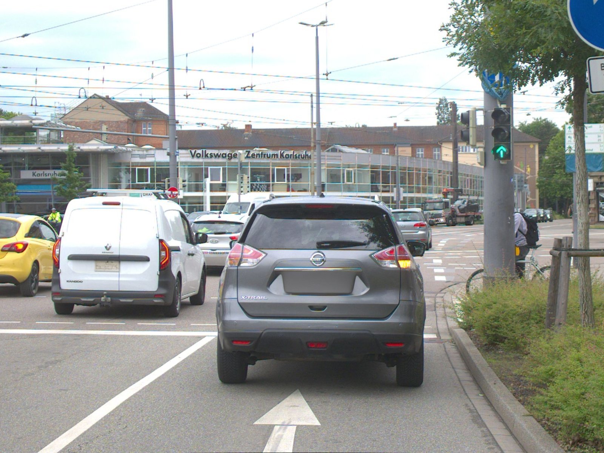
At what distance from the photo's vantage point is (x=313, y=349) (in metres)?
10.4

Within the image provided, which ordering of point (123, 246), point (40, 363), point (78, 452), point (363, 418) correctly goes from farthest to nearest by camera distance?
point (123, 246) → point (40, 363) → point (363, 418) → point (78, 452)

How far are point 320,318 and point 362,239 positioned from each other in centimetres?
121

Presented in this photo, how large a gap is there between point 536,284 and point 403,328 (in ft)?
22.2

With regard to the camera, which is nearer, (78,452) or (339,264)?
(78,452)

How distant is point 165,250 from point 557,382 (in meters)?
9.34

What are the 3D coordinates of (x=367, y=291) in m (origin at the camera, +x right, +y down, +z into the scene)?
(0.53, 0.52, 10.42)

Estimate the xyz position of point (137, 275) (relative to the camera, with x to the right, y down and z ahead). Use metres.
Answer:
(-2.30, 0.68, 18.00)

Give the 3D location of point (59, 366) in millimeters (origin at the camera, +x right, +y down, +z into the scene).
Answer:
(-2394, 1371, 12733)

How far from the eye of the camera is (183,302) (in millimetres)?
18719

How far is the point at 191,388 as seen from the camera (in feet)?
37.2

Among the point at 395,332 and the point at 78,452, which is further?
the point at 395,332

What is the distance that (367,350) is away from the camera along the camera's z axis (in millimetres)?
10369

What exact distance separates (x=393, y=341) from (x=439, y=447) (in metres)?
1.87

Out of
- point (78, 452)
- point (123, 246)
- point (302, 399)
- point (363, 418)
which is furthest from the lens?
point (123, 246)

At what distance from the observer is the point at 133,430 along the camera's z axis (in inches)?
358

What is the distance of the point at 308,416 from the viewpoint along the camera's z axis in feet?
32.2

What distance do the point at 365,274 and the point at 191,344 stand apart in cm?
510

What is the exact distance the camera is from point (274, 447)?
8.52 metres

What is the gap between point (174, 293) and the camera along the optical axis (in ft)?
58.9

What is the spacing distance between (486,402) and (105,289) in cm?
844

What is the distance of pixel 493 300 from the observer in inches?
616
